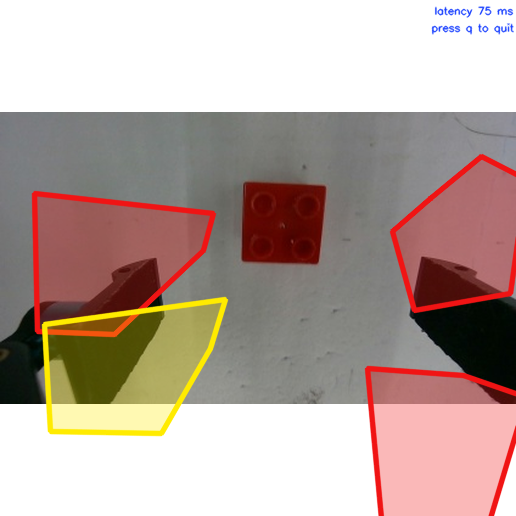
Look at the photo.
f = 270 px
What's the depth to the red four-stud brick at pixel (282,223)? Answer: Approximately 99 millimetres.
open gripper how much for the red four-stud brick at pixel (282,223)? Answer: Approximately 30 millimetres.
